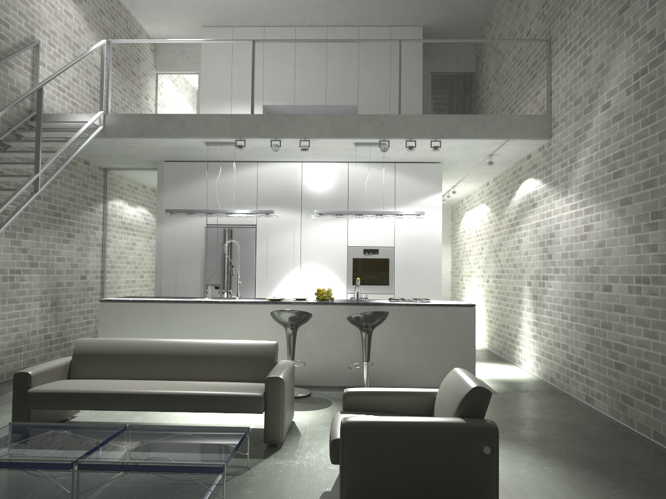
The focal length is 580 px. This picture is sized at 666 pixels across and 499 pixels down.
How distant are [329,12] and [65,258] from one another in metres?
6.16

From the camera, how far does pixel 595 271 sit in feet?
18.9

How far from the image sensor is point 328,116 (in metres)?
7.19

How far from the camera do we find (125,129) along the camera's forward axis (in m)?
7.27

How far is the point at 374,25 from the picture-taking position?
428 inches

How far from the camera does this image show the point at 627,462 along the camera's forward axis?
4099 mm

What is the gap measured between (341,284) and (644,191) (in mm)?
4637

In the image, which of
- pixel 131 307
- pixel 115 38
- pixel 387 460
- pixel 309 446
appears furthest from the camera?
pixel 115 38

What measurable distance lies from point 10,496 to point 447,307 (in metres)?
4.66

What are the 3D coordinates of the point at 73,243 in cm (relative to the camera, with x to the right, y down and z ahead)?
(-379, -8, 841)

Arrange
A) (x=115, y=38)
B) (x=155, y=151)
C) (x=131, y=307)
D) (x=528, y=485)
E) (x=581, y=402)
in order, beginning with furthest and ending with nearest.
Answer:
(x=115, y=38)
(x=155, y=151)
(x=131, y=307)
(x=581, y=402)
(x=528, y=485)

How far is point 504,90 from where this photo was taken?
367 inches

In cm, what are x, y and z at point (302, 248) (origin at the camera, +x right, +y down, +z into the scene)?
(-46, -1, 864)

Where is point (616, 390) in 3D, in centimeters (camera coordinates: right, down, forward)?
(259, 129, 526)

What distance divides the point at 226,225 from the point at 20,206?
3556 mm

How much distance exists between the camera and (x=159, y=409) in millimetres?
4311

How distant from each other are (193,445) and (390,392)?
4.25 feet

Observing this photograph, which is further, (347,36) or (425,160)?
(347,36)

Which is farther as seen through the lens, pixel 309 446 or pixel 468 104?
pixel 468 104

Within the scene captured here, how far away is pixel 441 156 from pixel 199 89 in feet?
19.3

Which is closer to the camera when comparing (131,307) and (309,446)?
(309,446)

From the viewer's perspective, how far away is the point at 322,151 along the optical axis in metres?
7.95

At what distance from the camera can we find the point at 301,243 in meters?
8.63
